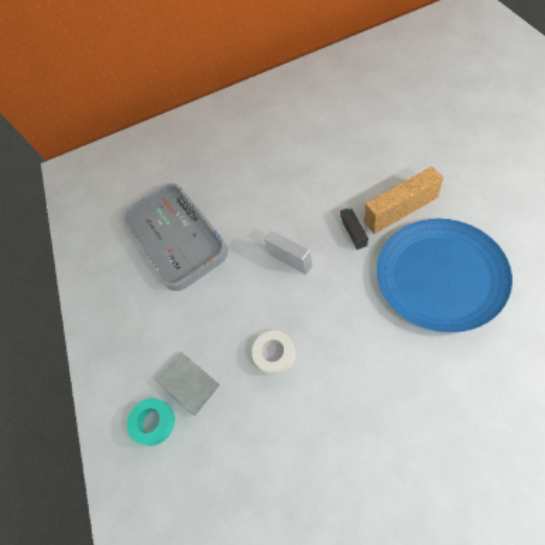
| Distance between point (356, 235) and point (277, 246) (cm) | 12.2 |
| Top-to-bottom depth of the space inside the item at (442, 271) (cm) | 1.4 |
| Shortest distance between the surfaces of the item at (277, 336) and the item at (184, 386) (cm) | 5.8 |
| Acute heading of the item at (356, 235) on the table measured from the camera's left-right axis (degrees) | 71 |
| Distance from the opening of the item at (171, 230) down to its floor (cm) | 1.5 |
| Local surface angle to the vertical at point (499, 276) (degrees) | 64 |
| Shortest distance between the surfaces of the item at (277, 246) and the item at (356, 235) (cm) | 7.3 |
